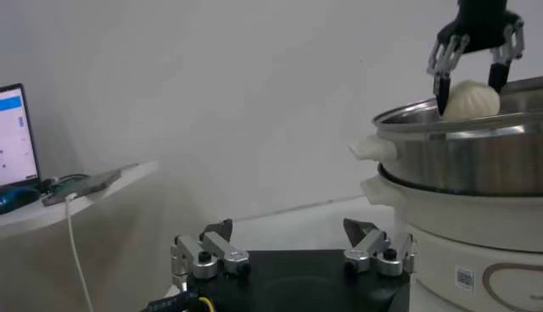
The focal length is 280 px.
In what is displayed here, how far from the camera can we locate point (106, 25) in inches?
26.54

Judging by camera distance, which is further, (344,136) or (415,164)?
(344,136)

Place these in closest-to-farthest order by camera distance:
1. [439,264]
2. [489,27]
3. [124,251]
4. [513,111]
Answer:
[439,264]
[489,27]
[513,111]
[124,251]

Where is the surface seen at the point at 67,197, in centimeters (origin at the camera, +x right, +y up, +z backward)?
(-28.3, -5.4, -37.7)

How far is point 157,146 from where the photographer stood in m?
0.725

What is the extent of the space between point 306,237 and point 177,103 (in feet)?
1.478

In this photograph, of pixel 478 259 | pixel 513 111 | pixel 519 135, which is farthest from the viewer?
pixel 513 111

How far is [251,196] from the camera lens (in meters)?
0.733

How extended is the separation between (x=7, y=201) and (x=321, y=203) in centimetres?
60.9

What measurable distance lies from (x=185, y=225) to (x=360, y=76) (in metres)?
0.595

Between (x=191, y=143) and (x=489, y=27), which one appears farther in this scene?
(x=191, y=143)

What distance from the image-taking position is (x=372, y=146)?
34.8 centimetres

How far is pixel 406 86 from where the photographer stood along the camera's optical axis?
25.64 inches

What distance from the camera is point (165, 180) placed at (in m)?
0.742

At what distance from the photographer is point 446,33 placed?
1.216 ft

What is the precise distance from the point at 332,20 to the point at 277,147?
322mm

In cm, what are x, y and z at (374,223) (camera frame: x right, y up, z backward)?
(20.3, -13.1, -56.1)

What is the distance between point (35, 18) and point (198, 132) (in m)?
0.488

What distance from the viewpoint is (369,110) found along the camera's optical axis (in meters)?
0.669

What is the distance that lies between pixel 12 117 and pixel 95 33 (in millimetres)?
280

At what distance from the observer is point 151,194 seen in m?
0.753

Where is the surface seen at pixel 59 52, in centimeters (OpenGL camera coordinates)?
(-54.0, 26.8, -69.5)

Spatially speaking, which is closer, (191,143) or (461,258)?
(461,258)
